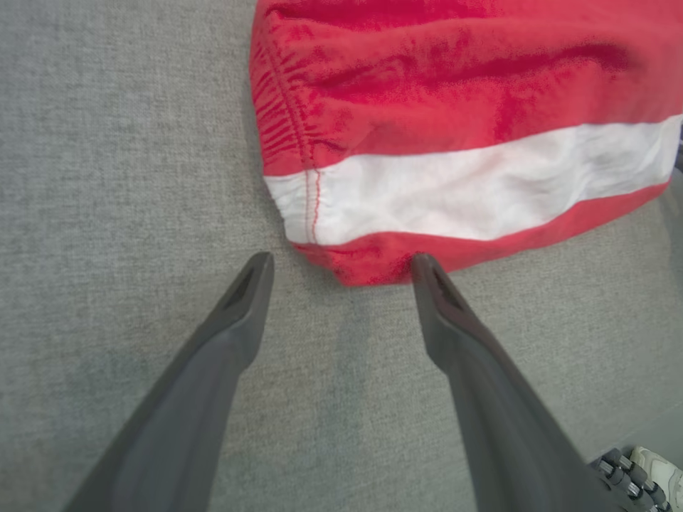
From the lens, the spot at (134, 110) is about 0.105 m away.
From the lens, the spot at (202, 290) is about 0.107 m away.
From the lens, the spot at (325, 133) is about 0.100 m away.
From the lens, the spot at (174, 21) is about 0.115 m away.
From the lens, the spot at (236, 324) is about 0.080 m away.
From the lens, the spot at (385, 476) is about 0.127 m away.
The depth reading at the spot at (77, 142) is 0.098 m.
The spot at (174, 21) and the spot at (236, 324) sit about 0.110 m from each other.
